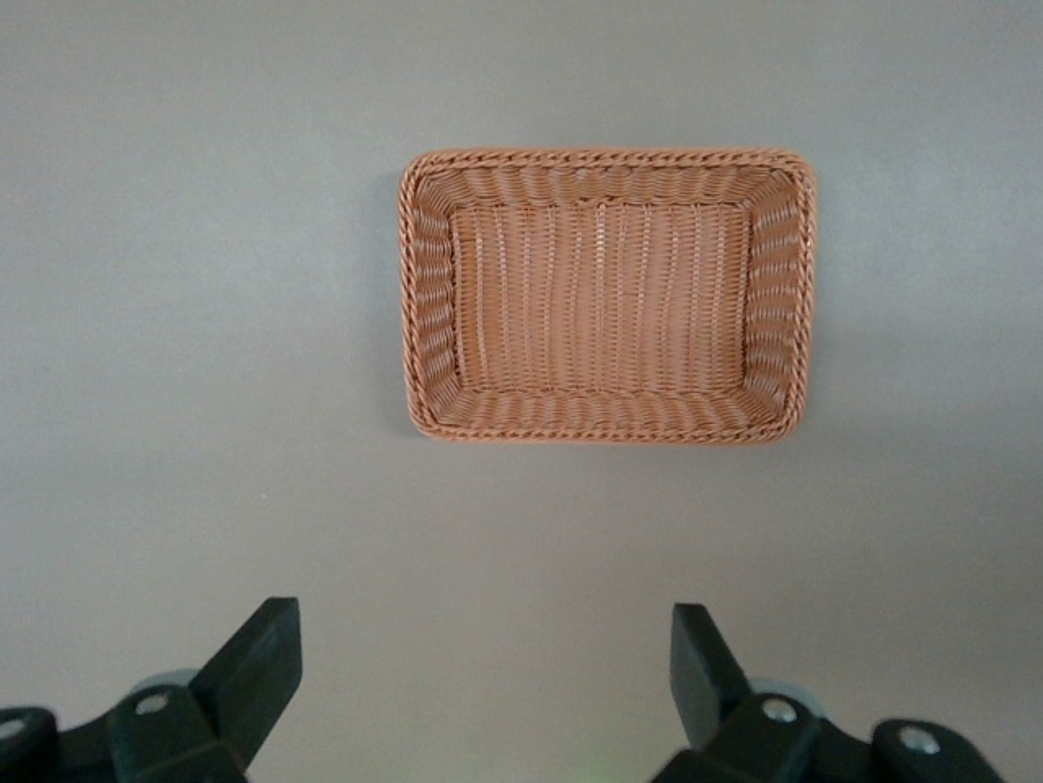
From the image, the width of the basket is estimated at ten inches.
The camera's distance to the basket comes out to twenty-three inches.
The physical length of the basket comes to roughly fourteen inches.
